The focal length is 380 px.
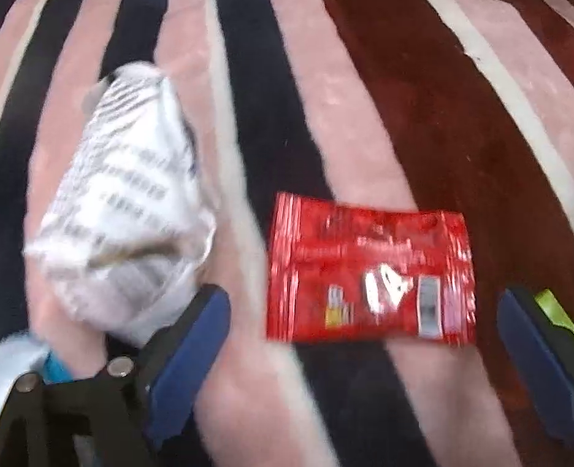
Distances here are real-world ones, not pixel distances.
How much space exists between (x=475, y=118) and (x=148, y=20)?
0.643 ft

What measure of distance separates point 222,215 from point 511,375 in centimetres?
12.7

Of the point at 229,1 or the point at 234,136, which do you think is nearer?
the point at 234,136

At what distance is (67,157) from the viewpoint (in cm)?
14.9

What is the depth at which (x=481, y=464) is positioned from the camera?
107mm

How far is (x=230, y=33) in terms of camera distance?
0.183m

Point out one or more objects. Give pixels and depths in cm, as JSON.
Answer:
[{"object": "striped blanket", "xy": [367, 91], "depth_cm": 16.8}]

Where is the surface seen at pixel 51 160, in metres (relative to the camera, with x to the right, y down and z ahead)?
(-0.111, -0.029, 0.148)

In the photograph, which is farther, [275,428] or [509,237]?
[509,237]

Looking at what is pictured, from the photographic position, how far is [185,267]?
0.107 meters

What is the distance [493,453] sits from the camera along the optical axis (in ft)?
0.355

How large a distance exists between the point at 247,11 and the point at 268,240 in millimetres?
141

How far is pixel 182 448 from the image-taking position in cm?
10.9

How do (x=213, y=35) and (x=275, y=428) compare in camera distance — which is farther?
(x=213, y=35)

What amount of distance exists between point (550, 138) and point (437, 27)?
0.318 feet

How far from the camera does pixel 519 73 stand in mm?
178

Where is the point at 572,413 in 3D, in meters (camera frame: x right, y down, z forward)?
(0.057, 0.042, 0.056)

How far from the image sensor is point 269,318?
127 mm
